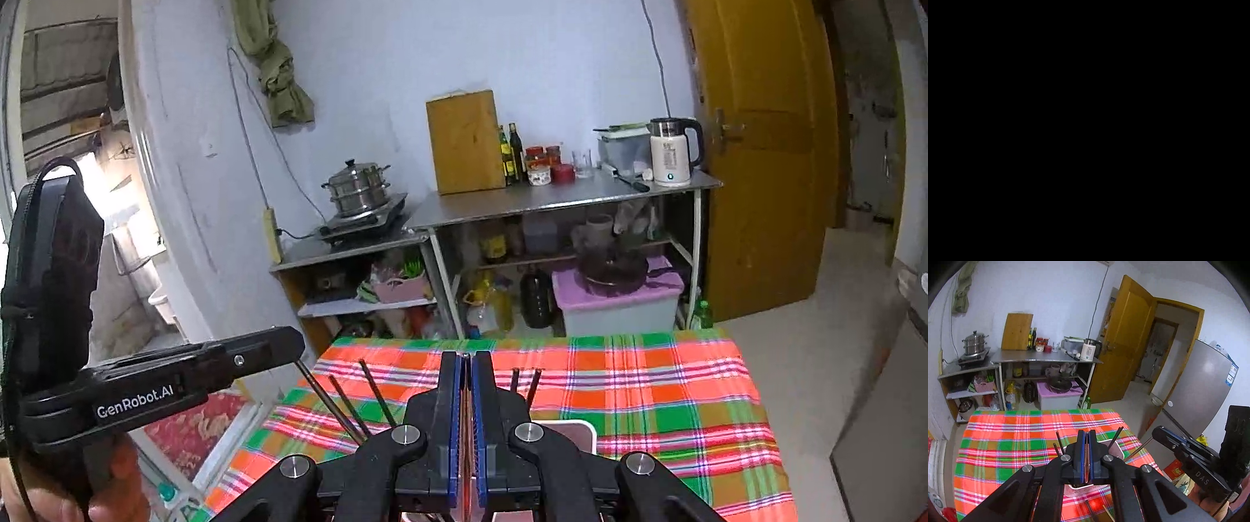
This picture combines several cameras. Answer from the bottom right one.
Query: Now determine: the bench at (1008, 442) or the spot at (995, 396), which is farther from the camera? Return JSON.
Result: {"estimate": "spot at (995, 396)"}
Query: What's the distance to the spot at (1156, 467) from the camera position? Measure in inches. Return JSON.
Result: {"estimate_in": 16.2}
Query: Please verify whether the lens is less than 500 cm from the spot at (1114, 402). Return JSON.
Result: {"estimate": true}
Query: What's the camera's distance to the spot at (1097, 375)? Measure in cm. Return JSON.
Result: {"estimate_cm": 164.1}
